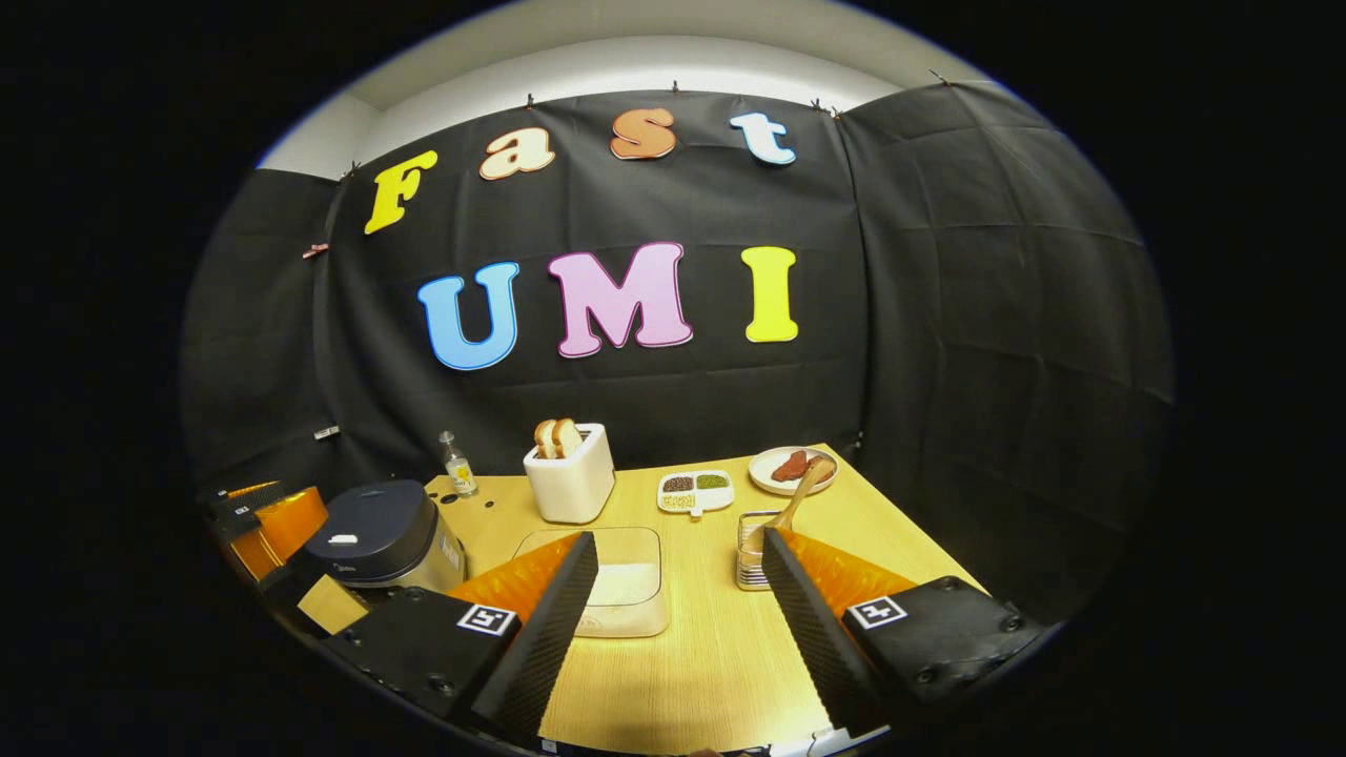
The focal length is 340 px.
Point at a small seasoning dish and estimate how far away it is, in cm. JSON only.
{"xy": [694, 492], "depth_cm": 68.5}
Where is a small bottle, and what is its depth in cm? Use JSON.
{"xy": [455, 461], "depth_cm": 66.5}
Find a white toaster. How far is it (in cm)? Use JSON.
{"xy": [572, 482], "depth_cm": 58.5}
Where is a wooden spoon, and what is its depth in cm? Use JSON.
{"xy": [820, 466], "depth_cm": 42.0}
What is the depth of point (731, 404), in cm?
96.8
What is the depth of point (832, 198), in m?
0.903
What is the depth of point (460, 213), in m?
0.676
